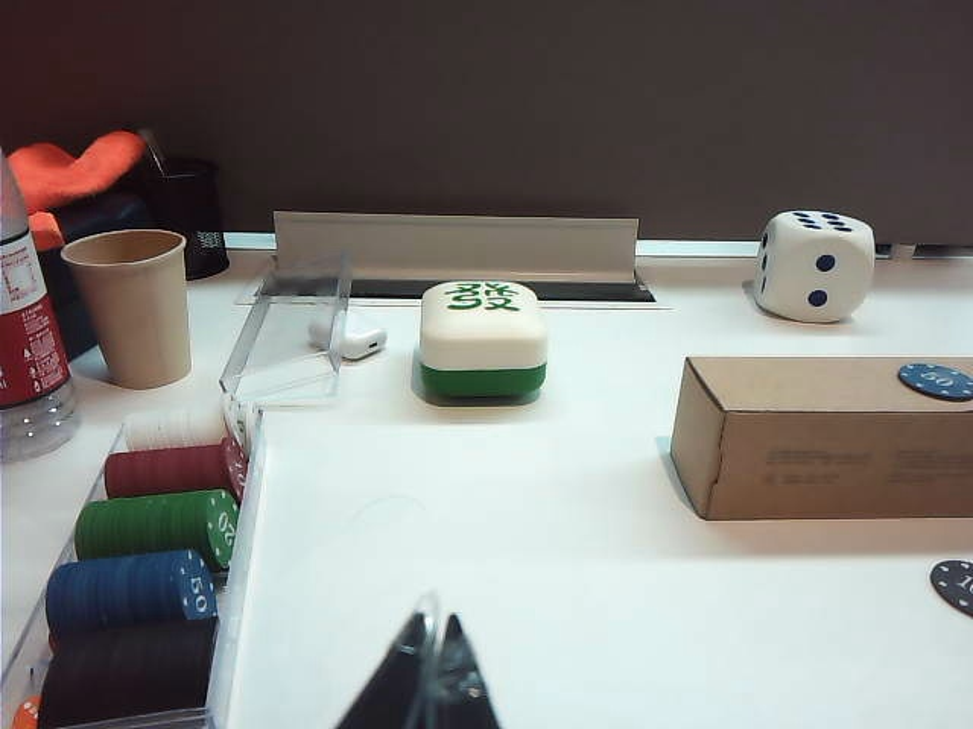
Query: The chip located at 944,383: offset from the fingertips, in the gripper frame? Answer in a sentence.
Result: Move the gripper 245 millimeters right, 109 millimeters down and 258 millimeters forward.
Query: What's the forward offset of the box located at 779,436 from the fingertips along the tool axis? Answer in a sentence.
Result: The forward distance from the fingertips along the approach axis to the box located at 779,436 is 228 millimeters.
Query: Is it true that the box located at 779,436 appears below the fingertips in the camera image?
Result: No.
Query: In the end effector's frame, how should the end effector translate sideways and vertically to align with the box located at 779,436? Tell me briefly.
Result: Shift 149 millimeters right and 123 millimeters down.
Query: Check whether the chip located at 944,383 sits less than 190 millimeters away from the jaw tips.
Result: No
